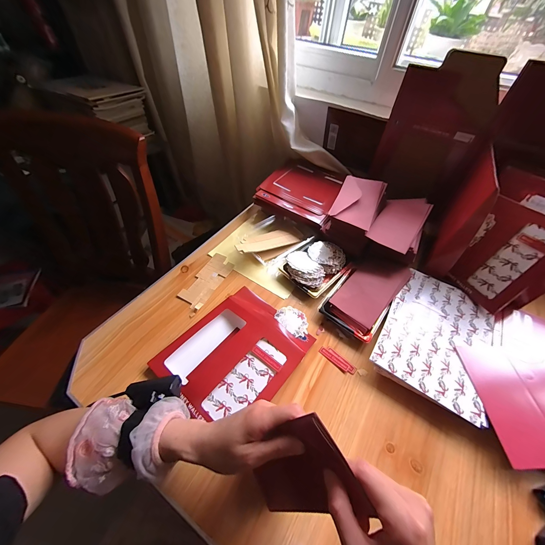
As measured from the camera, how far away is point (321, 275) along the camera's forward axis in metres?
0.547

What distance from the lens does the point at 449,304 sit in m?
0.508

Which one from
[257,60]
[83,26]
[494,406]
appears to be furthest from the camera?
[83,26]

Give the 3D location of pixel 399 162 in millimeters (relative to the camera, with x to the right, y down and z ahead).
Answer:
(340, -295, 661)

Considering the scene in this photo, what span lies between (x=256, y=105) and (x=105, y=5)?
1.789 ft

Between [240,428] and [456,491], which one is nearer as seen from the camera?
[240,428]

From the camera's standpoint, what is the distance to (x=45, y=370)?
2.699ft

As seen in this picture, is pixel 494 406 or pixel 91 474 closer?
pixel 91 474

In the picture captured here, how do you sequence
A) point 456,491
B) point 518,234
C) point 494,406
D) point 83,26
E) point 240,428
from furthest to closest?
point 83,26, point 518,234, point 494,406, point 456,491, point 240,428

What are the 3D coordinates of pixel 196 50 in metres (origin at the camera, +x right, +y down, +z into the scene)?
(-0.235, -0.683, 0.757)

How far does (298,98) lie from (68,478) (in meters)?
0.928

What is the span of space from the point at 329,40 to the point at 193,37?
0.398 meters

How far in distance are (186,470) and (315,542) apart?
0.187m

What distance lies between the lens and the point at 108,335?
0.461m

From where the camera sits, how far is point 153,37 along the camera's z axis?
823 mm

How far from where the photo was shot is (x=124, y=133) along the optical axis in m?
0.644

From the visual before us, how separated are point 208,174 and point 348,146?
65.1cm

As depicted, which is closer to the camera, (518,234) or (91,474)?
(91,474)

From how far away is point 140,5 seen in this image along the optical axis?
0.752 metres

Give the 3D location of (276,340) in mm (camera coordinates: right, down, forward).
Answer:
(8, 125, 454)

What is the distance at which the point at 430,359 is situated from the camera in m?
0.431

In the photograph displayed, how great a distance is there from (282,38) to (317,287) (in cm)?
58.6

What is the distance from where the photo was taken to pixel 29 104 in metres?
0.735
